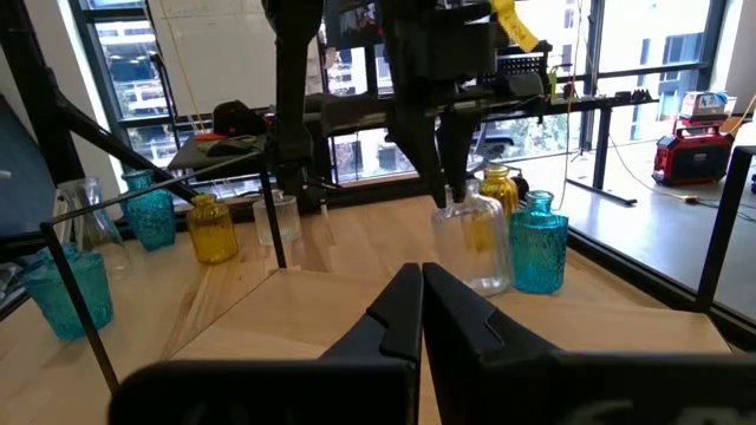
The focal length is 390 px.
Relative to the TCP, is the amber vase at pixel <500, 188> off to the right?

Yes

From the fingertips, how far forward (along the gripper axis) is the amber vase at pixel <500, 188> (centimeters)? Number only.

41.1

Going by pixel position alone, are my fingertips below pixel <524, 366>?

No

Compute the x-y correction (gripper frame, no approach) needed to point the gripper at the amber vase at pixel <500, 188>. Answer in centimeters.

right: 14.6 / down: 9.7

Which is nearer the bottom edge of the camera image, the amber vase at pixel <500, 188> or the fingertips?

The fingertips

